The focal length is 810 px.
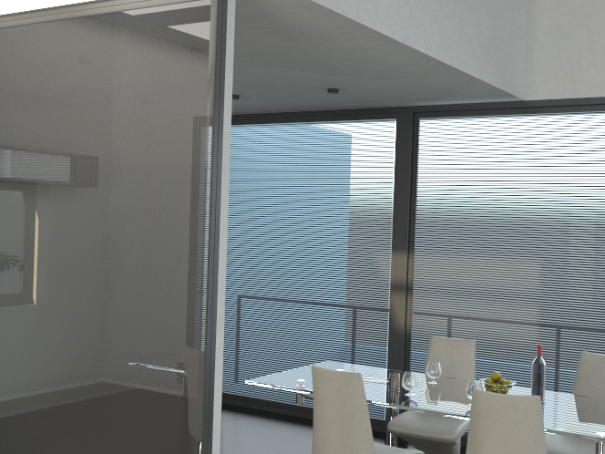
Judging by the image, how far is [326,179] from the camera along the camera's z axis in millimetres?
7043

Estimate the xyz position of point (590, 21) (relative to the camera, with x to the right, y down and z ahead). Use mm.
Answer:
(2100, -1498, 5765)

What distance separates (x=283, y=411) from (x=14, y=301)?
4928mm

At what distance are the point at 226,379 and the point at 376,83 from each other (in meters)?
3.37

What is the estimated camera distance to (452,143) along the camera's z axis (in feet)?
20.9

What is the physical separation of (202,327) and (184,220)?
45 cm

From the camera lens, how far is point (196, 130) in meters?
3.24

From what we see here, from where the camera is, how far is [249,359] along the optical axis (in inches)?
295

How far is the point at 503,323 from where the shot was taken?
20.0 ft

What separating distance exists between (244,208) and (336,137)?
3.79 ft

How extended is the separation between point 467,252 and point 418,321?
2.31 ft

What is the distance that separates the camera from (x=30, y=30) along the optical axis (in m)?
2.60

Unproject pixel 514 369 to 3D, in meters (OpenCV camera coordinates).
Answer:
(1.61, 1.09, 6.05)

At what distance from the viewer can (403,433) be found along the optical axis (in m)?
5.03

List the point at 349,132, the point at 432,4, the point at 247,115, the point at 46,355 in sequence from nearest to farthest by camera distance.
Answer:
1. the point at 46,355
2. the point at 432,4
3. the point at 349,132
4. the point at 247,115

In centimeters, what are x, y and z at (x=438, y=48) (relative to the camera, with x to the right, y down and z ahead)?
(80, -105, 473)

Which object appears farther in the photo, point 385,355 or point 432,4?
point 385,355

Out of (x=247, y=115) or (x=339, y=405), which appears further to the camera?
(x=247, y=115)

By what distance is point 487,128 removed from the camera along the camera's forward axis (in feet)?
20.3

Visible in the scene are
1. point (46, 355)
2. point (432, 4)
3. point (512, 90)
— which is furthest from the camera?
point (512, 90)

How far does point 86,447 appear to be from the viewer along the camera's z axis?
2833 mm

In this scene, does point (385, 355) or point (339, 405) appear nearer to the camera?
point (339, 405)

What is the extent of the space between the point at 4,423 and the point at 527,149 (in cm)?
451
